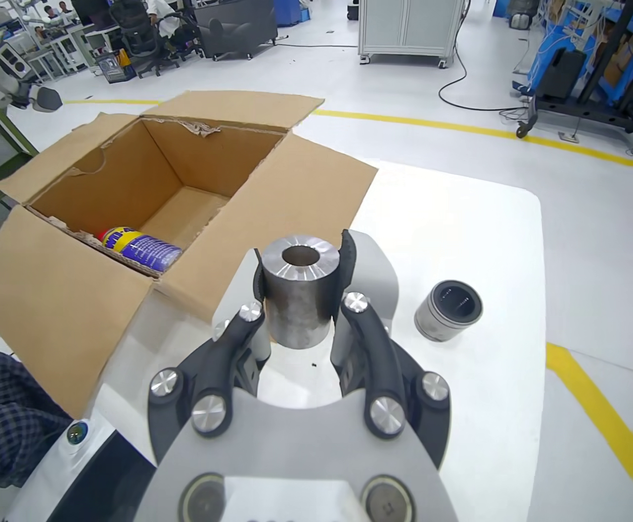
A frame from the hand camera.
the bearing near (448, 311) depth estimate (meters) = 0.24
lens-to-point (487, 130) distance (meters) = 1.54
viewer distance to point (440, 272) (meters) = 0.33
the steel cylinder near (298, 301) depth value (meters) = 0.11
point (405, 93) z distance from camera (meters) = 1.98
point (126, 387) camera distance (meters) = 0.30
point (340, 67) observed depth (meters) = 2.50
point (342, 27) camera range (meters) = 3.49
